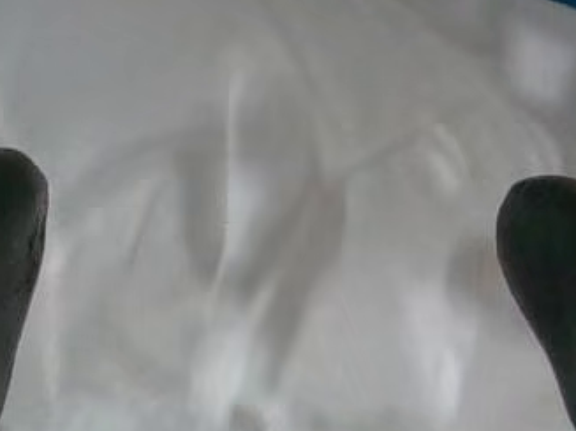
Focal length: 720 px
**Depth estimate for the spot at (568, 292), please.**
91 millimetres

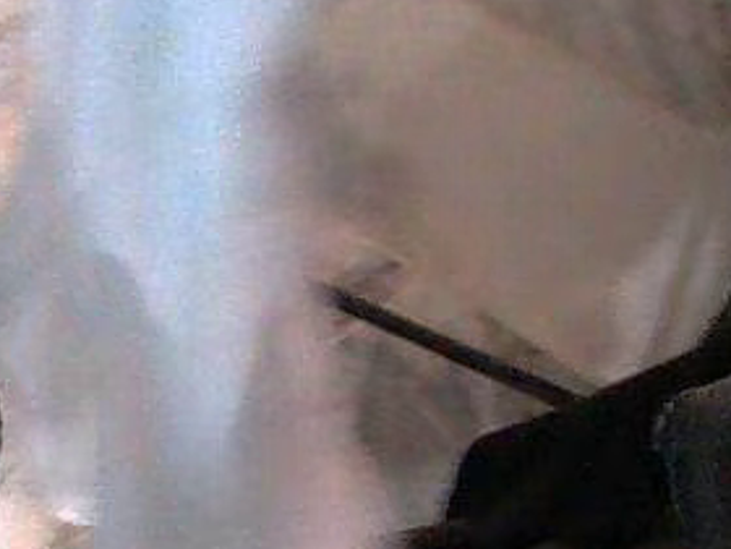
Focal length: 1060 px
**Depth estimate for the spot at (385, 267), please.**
902 millimetres

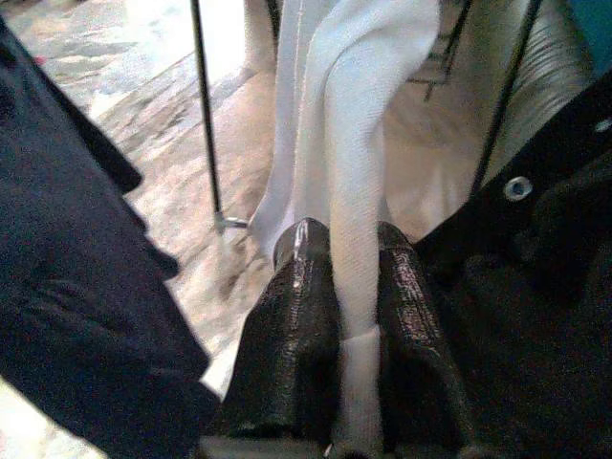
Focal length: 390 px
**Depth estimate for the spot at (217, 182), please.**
838 millimetres

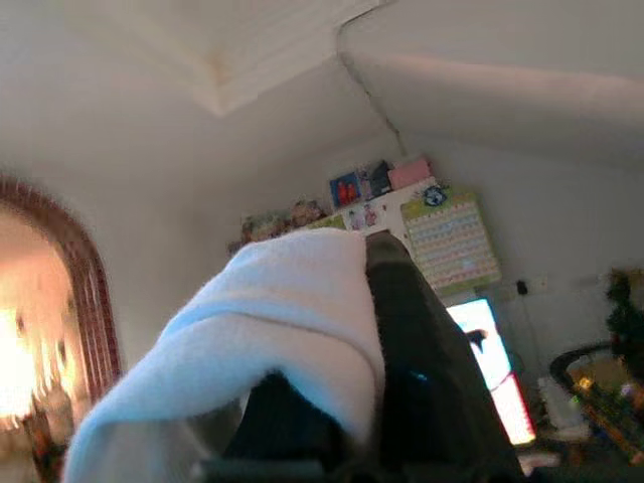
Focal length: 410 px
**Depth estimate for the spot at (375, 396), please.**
77 millimetres

